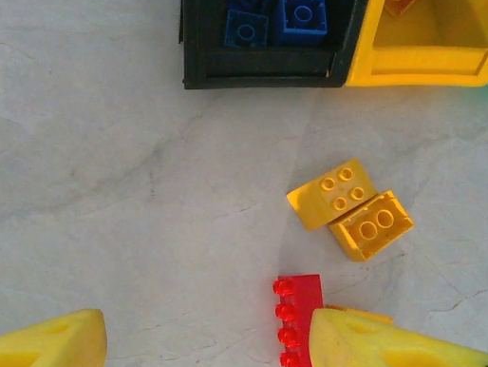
**Question:** Sideways and up-down adjustment to point the claw at the yellow bin seen at <454, 37>?
**Answer:** right 21.1 centimetres; up 5.0 centimetres

**Question:** how far is the yellow brick seen at <345, 187> in front of gripper along the direction its pointing
**Answer:** about 17.4 centimetres

**Question:** Relative to the hand, does the yellow brick seen at <345, 187> fall on the left or right?
**Answer:** right

